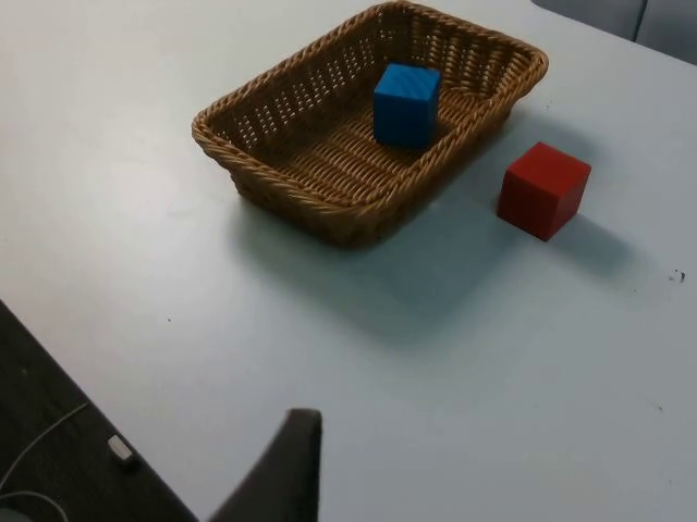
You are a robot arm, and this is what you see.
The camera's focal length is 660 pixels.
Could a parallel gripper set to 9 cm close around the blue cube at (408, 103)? Yes.
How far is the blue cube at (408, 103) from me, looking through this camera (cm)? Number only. 57.8
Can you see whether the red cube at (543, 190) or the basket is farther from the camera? basket
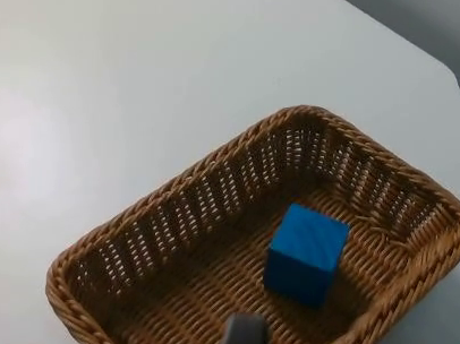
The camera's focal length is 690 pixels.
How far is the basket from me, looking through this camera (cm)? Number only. 54.4
